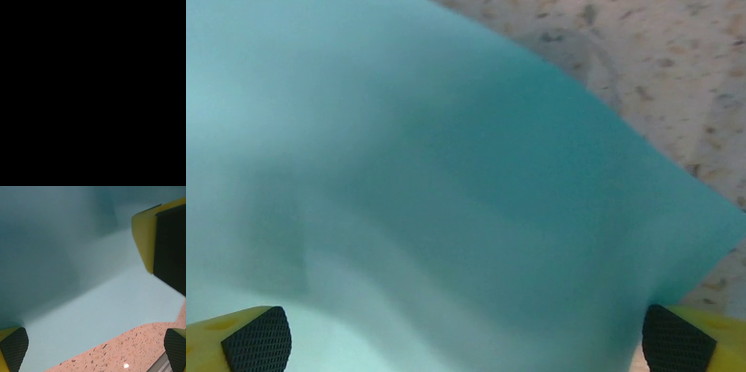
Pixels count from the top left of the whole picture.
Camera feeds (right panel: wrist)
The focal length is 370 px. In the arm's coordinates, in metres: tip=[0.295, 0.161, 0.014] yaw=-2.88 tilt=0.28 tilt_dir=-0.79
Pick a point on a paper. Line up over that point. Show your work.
Paper: pixel (440, 194)
Going straight down, the gripper lands at: (468, 309)
Offset right in the image ≈ -0.007 m
Offset up in the image ≈ 0.033 m
Image right, in the arm's axes = (cos(yaw), sin(yaw)) = (cos(-2.88), sin(-2.88)) = (-0.966, -0.259)
Image up, in the arm's axes = (-sin(yaw), cos(yaw)) = (0.259, -0.966)
Move = offset right × image right + offset up × image up = -0.007 × (-0.966, -0.259) + 0.033 × (0.259, -0.966) = (0.015, -0.030) m
New position = tip + move = (0.295, 0.161) + (0.015, -0.030) = (0.310, 0.131) m
Distance to move = √(0.015² + (-0.030)²) = 0.034 m
Already lined up (within 0.02 m)? 0.034 ≥ 0.02, so no
